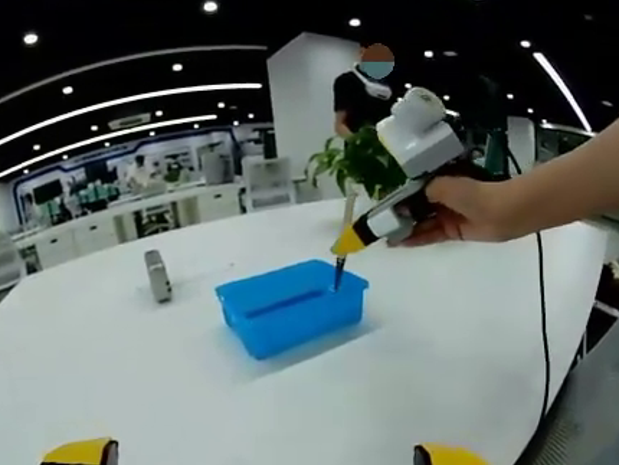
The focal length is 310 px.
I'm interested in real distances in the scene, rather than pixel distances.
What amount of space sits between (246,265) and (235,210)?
2316 millimetres

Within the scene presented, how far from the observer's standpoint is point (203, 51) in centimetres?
340.0

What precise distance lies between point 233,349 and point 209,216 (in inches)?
101.19

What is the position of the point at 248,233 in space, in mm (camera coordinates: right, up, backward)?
(-178, -3, -883)

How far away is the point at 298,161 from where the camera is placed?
12.309 ft

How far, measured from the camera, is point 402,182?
2.448 ft

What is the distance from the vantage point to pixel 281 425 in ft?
0.719

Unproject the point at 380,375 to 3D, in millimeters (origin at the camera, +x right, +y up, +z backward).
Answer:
(76, -140, -279)

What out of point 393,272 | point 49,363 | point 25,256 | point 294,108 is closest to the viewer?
point 49,363

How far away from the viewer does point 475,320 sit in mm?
366

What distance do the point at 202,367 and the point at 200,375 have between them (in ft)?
0.043

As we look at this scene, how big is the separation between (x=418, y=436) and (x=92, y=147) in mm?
5999

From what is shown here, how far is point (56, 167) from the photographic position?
4034mm

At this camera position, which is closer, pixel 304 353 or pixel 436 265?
pixel 304 353

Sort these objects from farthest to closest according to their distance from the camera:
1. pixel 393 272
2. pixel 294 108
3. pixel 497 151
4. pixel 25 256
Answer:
pixel 294 108, pixel 25 256, pixel 497 151, pixel 393 272

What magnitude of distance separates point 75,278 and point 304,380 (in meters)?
0.727

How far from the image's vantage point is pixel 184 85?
4294mm

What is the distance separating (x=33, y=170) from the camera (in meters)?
3.875

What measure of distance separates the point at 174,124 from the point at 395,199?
554.1 cm

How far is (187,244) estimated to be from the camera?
840mm

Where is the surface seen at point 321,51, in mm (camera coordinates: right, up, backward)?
(206, 2097, -3040)

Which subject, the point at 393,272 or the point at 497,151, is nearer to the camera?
the point at 393,272
